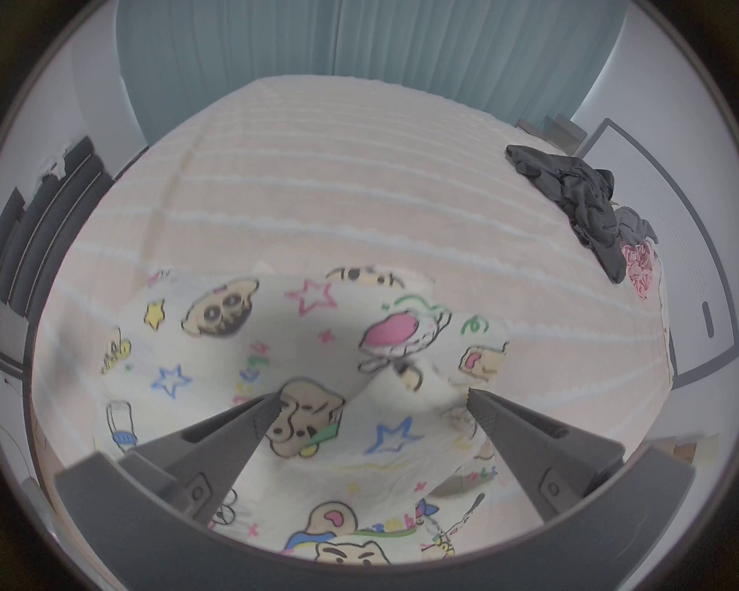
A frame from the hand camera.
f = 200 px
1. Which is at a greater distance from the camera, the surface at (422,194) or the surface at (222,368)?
surface at (422,194)
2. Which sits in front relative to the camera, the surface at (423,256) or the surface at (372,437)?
surface at (372,437)
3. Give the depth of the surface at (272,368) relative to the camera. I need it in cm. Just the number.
9.3
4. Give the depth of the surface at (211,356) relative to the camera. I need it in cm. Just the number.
8.8
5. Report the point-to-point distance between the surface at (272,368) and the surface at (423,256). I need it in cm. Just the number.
16.6
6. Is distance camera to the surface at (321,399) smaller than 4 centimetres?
no
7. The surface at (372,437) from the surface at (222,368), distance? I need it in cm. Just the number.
8.4
